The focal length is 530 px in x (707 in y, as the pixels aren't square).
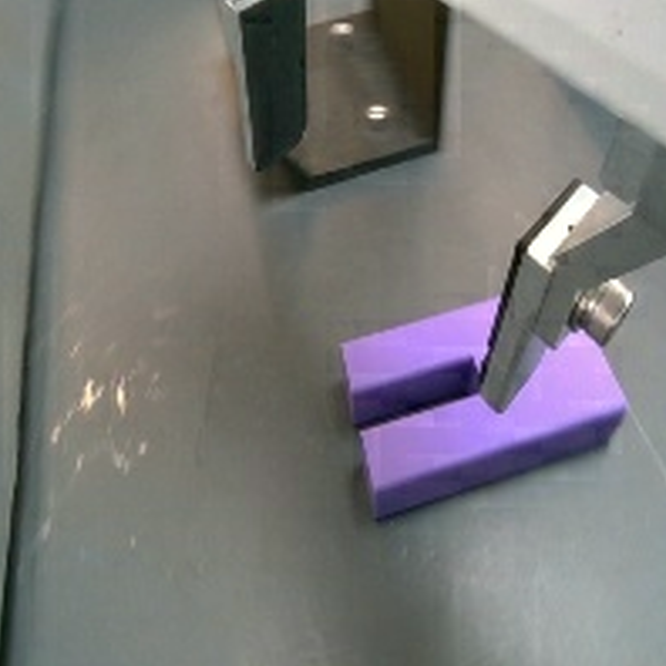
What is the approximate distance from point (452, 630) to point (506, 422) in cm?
6.0

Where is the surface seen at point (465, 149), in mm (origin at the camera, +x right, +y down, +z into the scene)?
(77, -79, 304)

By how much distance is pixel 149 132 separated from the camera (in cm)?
33.1

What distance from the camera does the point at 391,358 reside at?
0.213 metres

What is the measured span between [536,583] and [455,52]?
0.267 m

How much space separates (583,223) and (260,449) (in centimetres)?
15.1

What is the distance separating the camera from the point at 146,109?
0.343m

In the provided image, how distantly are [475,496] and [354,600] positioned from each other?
2.21 inches

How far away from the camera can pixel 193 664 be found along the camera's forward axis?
182 millimetres

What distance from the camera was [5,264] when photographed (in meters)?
0.258

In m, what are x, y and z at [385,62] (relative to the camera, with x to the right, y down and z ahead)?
(0.033, -0.129, 0.338)

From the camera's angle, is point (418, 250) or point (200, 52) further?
point (200, 52)

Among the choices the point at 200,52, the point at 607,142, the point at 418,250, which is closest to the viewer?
the point at 418,250

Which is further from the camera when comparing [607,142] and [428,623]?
[607,142]

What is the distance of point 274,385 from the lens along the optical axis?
0.235 m

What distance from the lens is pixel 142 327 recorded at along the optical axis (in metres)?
0.256

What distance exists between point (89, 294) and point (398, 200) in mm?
165

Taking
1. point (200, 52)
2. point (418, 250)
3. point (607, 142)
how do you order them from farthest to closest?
point (200, 52), point (607, 142), point (418, 250)

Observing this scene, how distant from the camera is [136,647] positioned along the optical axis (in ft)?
0.608

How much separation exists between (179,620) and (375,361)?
0.338 ft

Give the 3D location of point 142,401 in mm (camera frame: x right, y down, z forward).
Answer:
(-85, 23, 235)

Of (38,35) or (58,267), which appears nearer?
(58,267)

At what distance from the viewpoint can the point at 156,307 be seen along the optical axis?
26.2 centimetres
